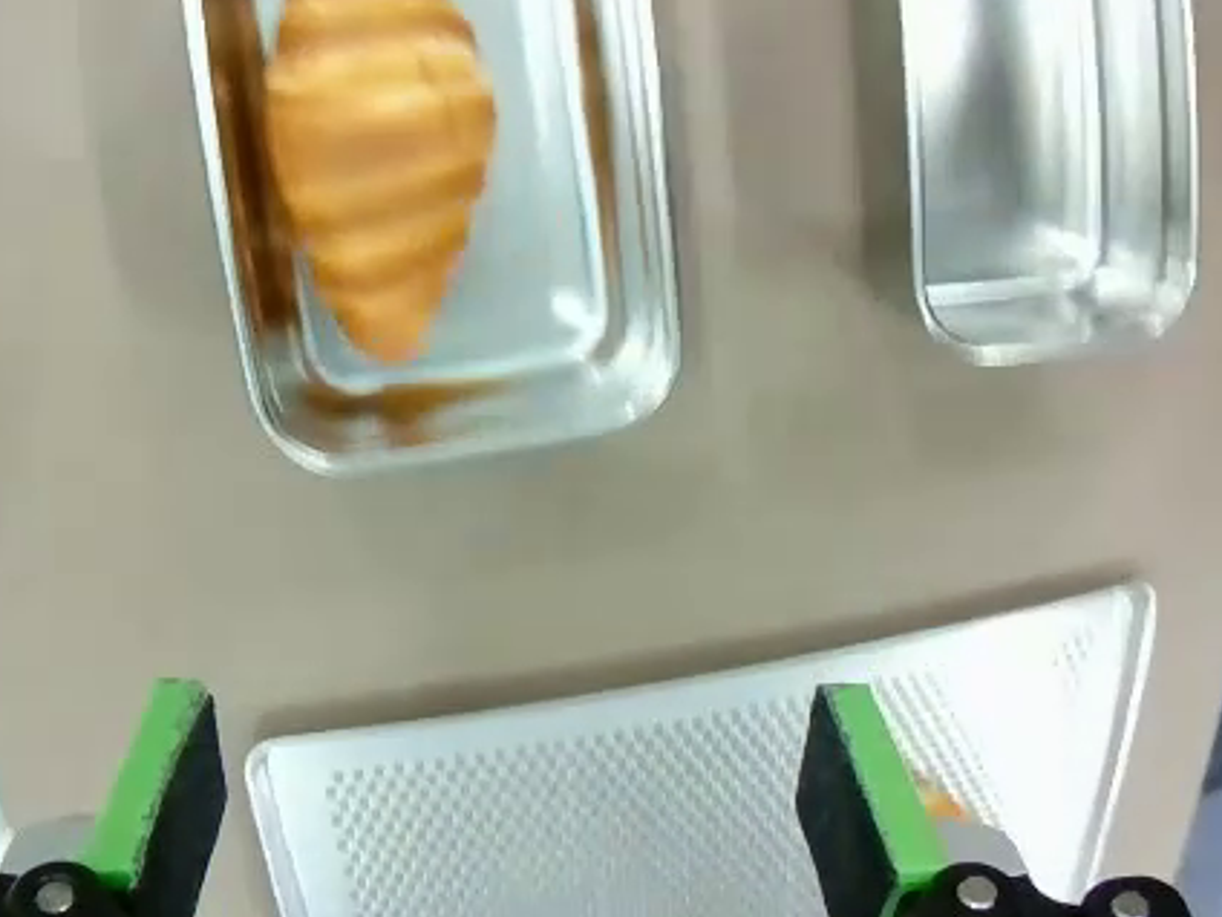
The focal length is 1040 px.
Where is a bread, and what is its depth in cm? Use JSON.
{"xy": [378, 87], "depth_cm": 28.5}
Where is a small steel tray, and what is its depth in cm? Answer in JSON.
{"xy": [551, 347], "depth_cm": 35.1}
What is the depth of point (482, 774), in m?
0.398
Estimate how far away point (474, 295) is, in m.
0.346
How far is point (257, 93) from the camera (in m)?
0.310
